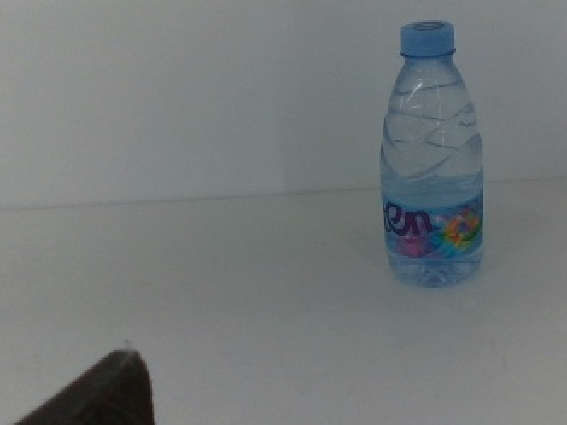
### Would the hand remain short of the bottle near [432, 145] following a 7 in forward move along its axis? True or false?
True.

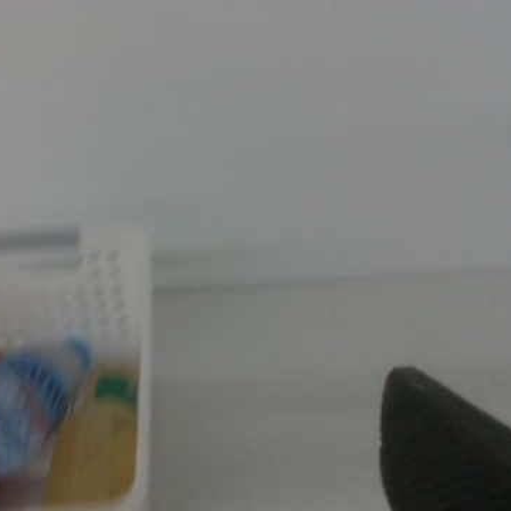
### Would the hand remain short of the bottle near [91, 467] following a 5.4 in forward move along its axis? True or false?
True.

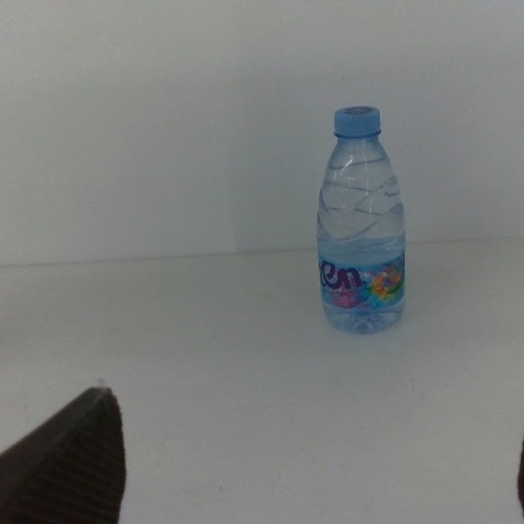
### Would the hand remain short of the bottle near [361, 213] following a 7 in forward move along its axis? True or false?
True.

